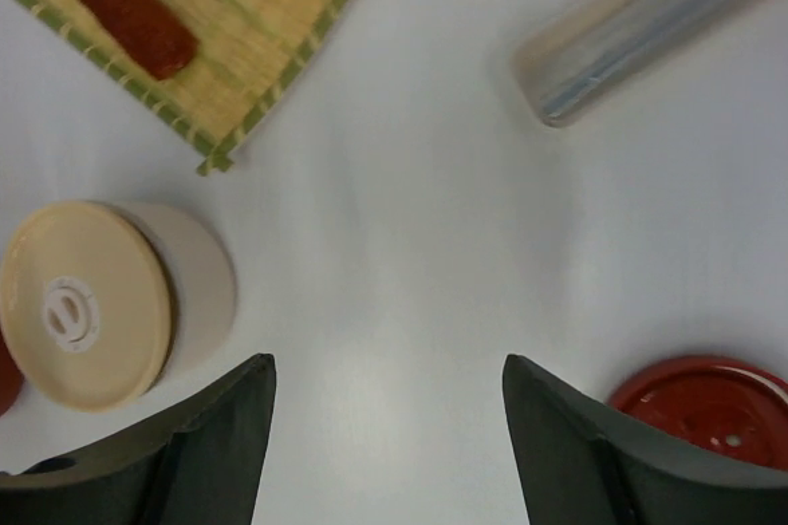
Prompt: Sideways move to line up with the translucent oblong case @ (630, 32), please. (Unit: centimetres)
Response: right by 11.9 cm

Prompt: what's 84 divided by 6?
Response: 84 divided by 6 is 14.

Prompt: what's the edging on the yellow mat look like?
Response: It has a green border with pale stitches along it.

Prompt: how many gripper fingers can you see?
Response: There are two gripper fingers in view.

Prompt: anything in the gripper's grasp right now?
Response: No, it's empty

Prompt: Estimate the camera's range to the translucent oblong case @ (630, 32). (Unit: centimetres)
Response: 25.5 cm

